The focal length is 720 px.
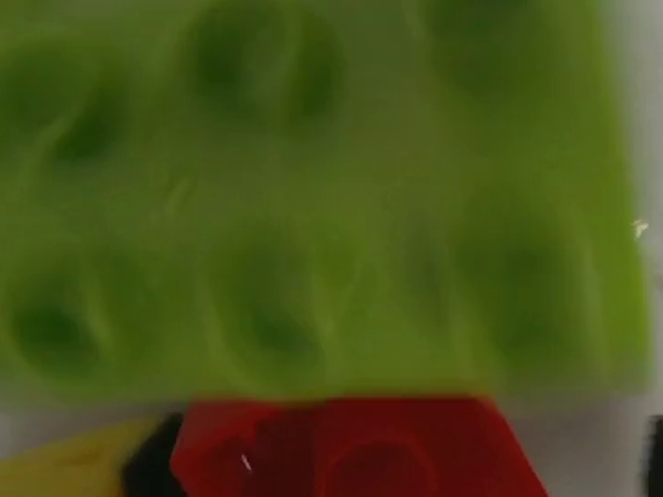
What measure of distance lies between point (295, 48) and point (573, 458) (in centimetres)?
7.0

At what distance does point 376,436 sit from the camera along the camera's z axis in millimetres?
78

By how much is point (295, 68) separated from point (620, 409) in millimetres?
68

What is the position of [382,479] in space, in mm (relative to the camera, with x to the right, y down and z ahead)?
(6, 25, 80)

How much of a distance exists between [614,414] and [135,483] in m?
0.065

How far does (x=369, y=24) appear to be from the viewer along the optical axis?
0.076 meters

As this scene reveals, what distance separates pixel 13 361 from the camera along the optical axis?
8.2 centimetres

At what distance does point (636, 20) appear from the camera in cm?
9.2

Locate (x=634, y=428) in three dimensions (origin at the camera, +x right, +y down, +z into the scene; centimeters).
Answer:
(4.4, 2.7, 10.3)

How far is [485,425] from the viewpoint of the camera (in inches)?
3.15

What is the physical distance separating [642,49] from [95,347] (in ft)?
0.258

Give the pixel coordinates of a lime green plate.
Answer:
(258, 169)

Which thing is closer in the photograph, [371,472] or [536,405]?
[371,472]

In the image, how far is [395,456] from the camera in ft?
0.260

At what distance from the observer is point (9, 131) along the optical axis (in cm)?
7.9

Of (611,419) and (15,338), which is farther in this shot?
(611,419)

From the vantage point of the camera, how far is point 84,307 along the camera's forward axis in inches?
3.20

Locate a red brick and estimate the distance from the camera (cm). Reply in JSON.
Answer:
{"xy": [367, 487], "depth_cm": 8.0}
